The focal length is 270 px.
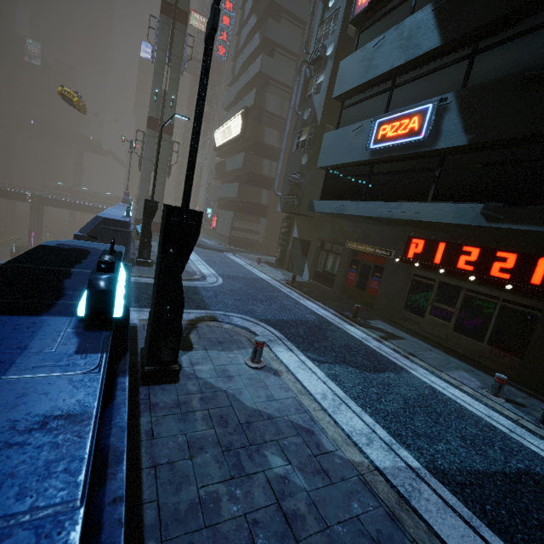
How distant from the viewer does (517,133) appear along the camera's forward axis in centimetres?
605

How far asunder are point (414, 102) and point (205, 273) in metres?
11.0

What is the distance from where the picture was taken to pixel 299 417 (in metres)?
4.61

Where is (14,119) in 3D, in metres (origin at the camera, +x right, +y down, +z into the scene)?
(-72.61, -43.09, 76.81)

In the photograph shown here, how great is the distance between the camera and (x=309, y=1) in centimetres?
2691

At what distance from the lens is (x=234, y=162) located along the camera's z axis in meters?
29.9

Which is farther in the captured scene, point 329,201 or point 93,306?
point 329,201

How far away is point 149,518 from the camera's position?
106 inches

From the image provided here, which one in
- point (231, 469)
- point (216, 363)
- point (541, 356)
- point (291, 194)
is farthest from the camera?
point (291, 194)

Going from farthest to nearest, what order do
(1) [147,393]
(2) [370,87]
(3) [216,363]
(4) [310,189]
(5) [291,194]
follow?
1. (5) [291,194]
2. (4) [310,189]
3. (2) [370,87]
4. (3) [216,363]
5. (1) [147,393]

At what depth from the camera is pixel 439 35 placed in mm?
7938

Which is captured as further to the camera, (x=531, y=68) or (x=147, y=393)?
(x=531, y=68)

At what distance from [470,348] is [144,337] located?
10.3 metres

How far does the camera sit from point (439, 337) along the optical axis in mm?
10305

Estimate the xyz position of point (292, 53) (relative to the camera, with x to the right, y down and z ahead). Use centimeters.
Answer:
(209, -2193, 2725)

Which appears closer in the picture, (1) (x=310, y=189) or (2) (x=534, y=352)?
(2) (x=534, y=352)

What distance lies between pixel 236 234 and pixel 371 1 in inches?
832

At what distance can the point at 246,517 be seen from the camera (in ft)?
9.52

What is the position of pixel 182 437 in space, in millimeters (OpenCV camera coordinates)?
(-1231, 2269, 3732)

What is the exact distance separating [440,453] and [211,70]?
212ft

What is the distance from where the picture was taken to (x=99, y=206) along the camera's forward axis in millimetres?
52188

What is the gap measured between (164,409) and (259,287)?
917cm

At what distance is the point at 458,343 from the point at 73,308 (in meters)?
11.4
